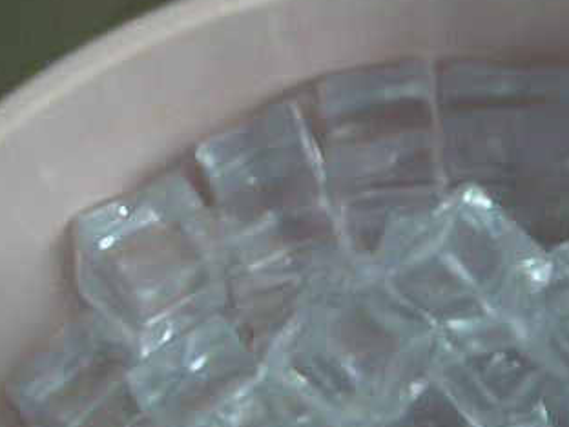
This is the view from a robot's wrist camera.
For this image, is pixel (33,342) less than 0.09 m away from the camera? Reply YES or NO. NO
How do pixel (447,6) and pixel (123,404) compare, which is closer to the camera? pixel (447,6)
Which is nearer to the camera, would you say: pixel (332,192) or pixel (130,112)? pixel (130,112)
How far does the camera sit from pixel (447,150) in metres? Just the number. 0.143
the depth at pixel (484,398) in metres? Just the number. 0.148
